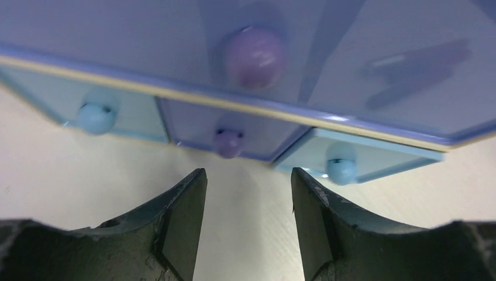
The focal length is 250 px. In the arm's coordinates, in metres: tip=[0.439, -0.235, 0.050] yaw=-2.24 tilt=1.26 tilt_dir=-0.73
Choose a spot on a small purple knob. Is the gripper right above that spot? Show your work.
Small purple knob: at (228, 140)
Spot straight below the gripper: (241, 185)
Offset right in the image ≈ -0.013 m
Offset up in the image ≈ 0.015 m
Image right, in the arm's axes = (cos(yaw), sin(yaw)) = (cos(-2.24), sin(-2.24)) = (-0.620, -0.784)
Image up, in the arm's axes = (-sin(yaw), cos(yaw)) = (0.784, -0.620)
Move = offset right * image right + offset up * image up = -0.013 * (-0.620, -0.784) + 0.015 * (0.784, -0.620) = (0.020, 0.001) m
Target = tip + move = (0.439, -0.235) + (0.020, 0.001) = (0.459, -0.234) m
Distance to move = sqrt(0.020^2 + 0.001^2) = 0.02002 m
Lined up (within 0.02 m)? 0.02002 >= 0.02, so no
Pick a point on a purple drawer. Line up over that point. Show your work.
Purple drawer: at (197, 122)
Spot straight below the gripper: (241, 185)
Offset right in the image ≈ -0.031 m
Offset up in the image ≈ 0.023 m
Image right, in the arm's axes = (cos(yaw), sin(yaw)) = (cos(-2.24), sin(-2.24)) = (-0.620, -0.784)
Image up, in the arm's axes = (-sin(yaw), cos(yaw)) = (0.784, -0.620)
Move = offset right * image right + offset up * image up = -0.031 * (-0.620, -0.784) + 0.023 * (0.784, -0.620) = (0.037, 0.010) m
Target = tip + move = (0.439, -0.235) + (0.037, 0.010) = (0.476, -0.225) m
Distance to move = sqrt(0.037^2 + 0.010^2) = 0.038 m
Lined up before moving (within 0.02 m)? 0.038 >= 0.02, so no
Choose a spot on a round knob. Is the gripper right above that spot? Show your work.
Round knob: at (97, 116)
Spot straight below the gripper: (241, 185)
Offset right in the image ≈ -0.083 m
Offset up in the image ≈ 0.024 m
Image right, in the arm's axes = (cos(yaw), sin(yaw)) = (cos(-2.24), sin(-2.24)) = (-0.620, -0.784)
Image up, in the arm's axes = (-sin(yaw), cos(yaw)) = (0.784, -0.620)
Move = offset right * image right + offset up * image up = -0.083 * (-0.620, -0.784) + 0.024 * (0.784, -0.620) = (0.070, 0.050) m
Target = tip + move = (0.439, -0.235) + (0.070, 0.050) = (0.509, -0.185) m
Distance to move = sqrt(0.070^2 + 0.050^2) = 0.086 m
Lined up (within 0.02 m)? 0.086 >= 0.02, so no
